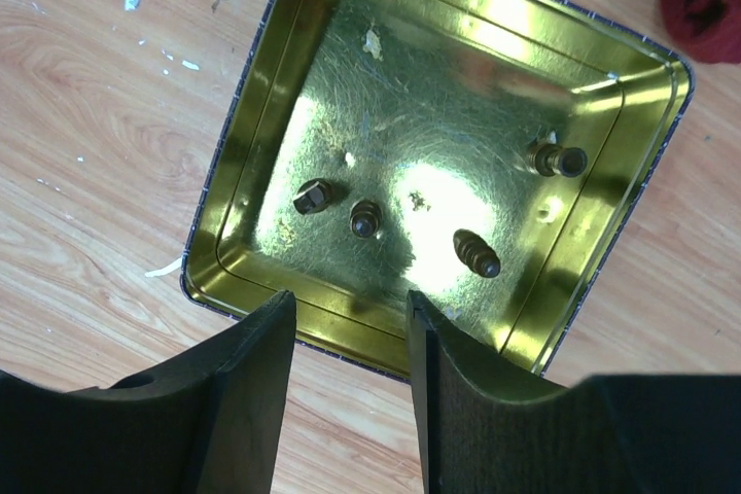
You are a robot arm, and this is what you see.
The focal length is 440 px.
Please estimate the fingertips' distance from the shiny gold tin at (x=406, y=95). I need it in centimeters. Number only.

12.5

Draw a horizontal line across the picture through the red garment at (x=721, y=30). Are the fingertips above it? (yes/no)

no

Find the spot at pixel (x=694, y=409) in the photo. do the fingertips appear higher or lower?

higher

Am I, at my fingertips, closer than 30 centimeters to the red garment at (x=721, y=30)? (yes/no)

yes

